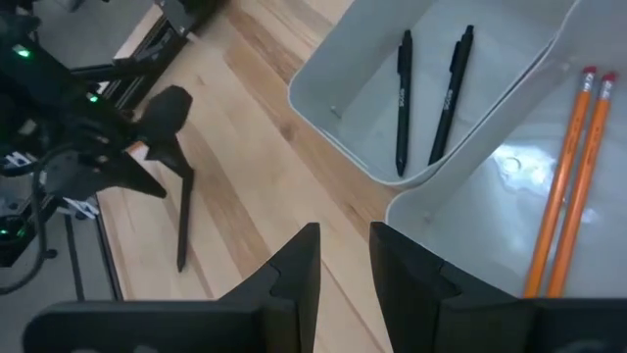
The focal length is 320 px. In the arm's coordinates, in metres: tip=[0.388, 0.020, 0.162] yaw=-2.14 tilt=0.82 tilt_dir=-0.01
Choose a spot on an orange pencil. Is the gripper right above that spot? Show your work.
Orange pencil: at (578, 118)
Going straight down, the gripper lands at: (434, 260)
Gap right in the image ≈ 0.109 m
Gap up in the image ≈ 0.093 m
Image right, in the arm's axes = (cos(yaw), sin(yaw)) = (cos(-2.14), sin(-2.14)) = (-0.539, -0.842)
Image up, in the arm's axes = (-sin(yaw), cos(yaw)) = (0.842, -0.539)
Move = gap right × image right + gap up × image up = 0.109 × (-0.539, -0.842) + 0.093 × (0.842, -0.539) = (0.020, -0.142) m
Goal = tip + move = (0.388, 0.020) + (0.020, -0.142) = (0.408, -0.122) m
Length of the move = √(0.020² + (-0.142)²) = 0.143 m
Lined up (within 0.02 m)? 0.143 ≥ 0.02, so no
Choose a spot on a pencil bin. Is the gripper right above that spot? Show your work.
Pencil bin: at (345, 83)
Going straight down, the gripper lands at: (434, 260)
Gap right in the image ≈ -0.059 m
Gap up in the image ≈ 0.164 m
Image right, in the arm's axes = (cos(yaw), sin(yaw)) = (cos(-2.14), sin(-2.14)) = (-0.539, -0.842)
Image up, in the arm's axes = (-sin(yaw), cos(yaw)) = (0.842, -0.539)
Move = gap right × image right + gap up × image up = -0.059 × (-0.539, -0.842) + 0.164 × (0.842, -0.539) = (0.170, -0.039) m
Goal = tip + move = (0.388, 0.020) + (0.170, -0.039) = (0.558, -0.019) m
Length of the move = √(0.170² + (-0.039)²) = 0.174 m
Lined up (within 0.02 m)? 0.174 ≥ 0.02, so no
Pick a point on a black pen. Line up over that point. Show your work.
Black pen: at (406, 49)
Going straight down, the gripper lands at: (434, 260)
Gap right in the image ≈ -0.003 m
Gap up in the image ≈ 0.195 m
Image right, in the arm's axes = (cos(yaw), sin(yaw)) = (cos(-2.14), sin(-2.14)) = (-0.539, -0.842)
Image up, in the arm's axes = (-sin(yaw), cos(yaw)) = (0.842, -0.539)
Move = gap right × image right + gap up × image up = -0.003 × (-0.539, -0.842) + 0.195 × (0.842, -0.539) = (0.166, -0.103) m
Goal = tip + move = (0.388, 0.020) + (0.166, -0.103) = (0.554, -0.083) m
Length of the move = √(0.166² + (-0.103)²) = 0.195 m
Lined up to begin with (within 0.02 m)? 0.195 ≥ 0.02, so no
